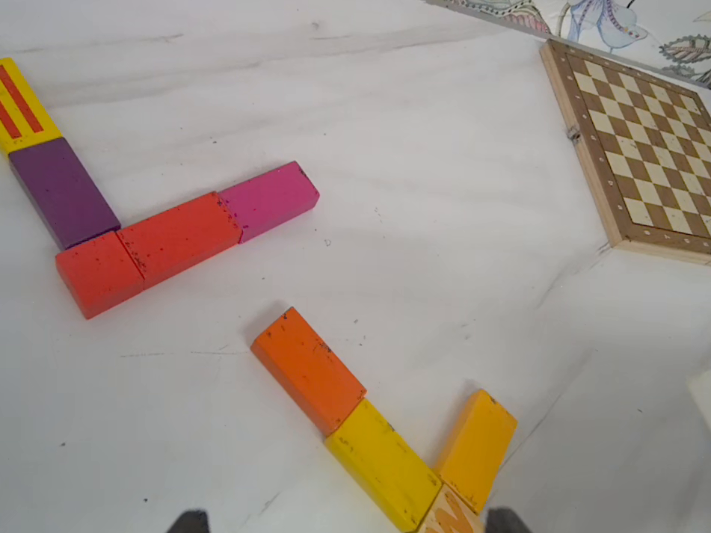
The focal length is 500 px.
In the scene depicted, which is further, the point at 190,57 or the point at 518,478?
the point at 190,57

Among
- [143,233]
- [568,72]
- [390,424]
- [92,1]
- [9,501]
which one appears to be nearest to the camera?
[9,501]

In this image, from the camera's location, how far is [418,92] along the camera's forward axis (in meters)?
0.433

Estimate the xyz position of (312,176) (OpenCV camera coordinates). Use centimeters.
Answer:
(-3.0, -5.8, 34.2)

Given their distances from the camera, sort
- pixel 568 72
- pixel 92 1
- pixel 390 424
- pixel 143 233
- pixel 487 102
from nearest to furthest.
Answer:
pixel 143 233 → pixel 390 424 → pixel 92 1 → pixel 487 102 → pixel 568 72

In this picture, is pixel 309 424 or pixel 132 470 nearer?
pixel 132 470

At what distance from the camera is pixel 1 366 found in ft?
0.730

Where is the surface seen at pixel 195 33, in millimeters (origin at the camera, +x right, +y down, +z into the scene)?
(-117, -159, 362)

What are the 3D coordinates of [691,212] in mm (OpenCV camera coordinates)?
(324, -49, 490)

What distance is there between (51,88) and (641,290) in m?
0.459

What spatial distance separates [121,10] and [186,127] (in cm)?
10.1

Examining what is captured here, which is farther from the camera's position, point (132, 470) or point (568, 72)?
point (568, 72)

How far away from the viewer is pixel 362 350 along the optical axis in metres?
0.298

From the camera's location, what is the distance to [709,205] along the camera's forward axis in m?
0.511

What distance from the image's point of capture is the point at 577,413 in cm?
34.1

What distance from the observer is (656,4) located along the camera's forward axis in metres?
0.632

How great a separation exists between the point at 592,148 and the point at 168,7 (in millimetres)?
384

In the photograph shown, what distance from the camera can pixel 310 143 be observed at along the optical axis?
356mm

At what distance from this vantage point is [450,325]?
0.332 meters

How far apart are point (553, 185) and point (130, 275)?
1.168ft

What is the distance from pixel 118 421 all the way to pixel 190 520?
164 millimetres

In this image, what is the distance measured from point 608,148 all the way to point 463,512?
0.369 m

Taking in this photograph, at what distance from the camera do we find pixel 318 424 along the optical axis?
0.857ft
